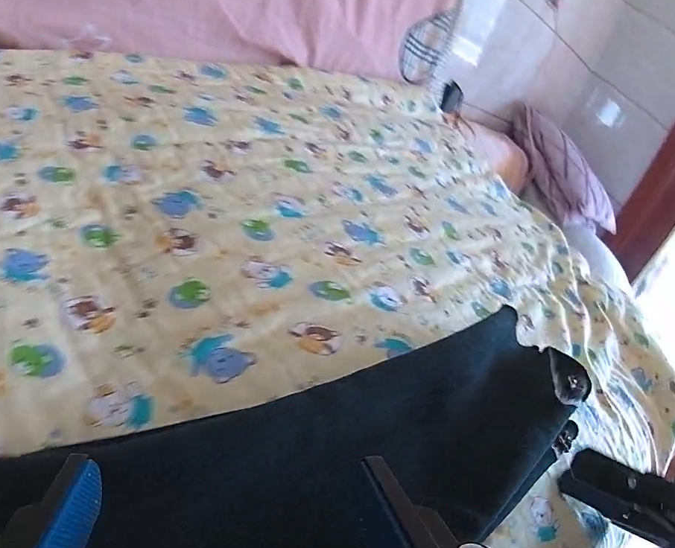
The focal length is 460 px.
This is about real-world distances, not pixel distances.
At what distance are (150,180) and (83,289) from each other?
0.428 ft

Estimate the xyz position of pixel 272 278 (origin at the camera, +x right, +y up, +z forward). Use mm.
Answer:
(-46, -3, 322)

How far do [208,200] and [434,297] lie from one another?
20.6 centimetres

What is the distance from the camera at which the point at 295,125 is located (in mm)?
534

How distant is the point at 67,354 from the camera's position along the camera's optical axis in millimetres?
216

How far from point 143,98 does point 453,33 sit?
70.2 cm

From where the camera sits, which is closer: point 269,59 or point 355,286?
point 355,286

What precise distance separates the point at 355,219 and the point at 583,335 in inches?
11.55

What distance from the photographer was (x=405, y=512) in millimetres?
87

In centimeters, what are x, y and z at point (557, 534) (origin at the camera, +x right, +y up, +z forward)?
(16.1, -16.3, 25.2)

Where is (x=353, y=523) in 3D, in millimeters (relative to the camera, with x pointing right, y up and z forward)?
(12, -117, 199)

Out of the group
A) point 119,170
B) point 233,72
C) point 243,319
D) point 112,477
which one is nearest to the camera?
point 112,477

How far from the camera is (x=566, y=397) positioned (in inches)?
11.47

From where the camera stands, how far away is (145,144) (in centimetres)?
38.1

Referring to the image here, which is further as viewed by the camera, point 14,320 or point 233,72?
point 233,72

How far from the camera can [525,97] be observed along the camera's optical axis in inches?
61.24

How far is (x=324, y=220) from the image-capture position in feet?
1.361

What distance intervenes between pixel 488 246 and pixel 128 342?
0.432 m

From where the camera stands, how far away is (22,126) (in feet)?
1.073

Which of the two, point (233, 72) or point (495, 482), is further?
point (233, 72)

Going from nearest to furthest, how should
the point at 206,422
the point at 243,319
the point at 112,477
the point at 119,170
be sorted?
the point at 112,477
the point at 206,422
the point at 243,319
the point at 119,170

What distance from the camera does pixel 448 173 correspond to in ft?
2.175

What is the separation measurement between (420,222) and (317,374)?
0.901ft
